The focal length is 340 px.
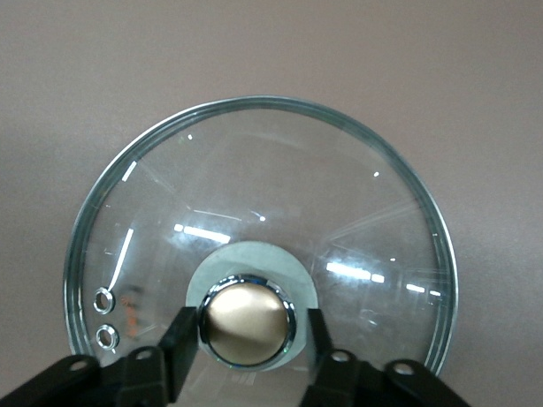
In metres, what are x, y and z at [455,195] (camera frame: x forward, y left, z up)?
(0.214, -0.115, 0.005)

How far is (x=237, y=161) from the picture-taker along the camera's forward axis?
215 millimetres

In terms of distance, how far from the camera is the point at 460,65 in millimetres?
215

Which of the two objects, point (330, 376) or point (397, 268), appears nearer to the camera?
point (330, 376)

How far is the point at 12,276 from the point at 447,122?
295 millimetres

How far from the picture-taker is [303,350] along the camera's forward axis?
0.21 m

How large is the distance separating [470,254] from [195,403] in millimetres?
199

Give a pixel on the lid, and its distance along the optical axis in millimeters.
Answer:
[279, 188], 214 millimeters

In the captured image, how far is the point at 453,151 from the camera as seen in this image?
214mm

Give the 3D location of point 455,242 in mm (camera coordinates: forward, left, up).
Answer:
(214, -116, -24)

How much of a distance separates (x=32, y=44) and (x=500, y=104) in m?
0.30

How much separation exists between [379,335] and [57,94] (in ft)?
0.84

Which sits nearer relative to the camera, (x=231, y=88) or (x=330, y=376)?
(x=330, y=376)

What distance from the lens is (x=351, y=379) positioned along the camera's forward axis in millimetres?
102

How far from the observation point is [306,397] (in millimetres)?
87

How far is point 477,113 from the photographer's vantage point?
0.21 m

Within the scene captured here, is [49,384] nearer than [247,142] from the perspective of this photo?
Yes

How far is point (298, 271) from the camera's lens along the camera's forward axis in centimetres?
17.3
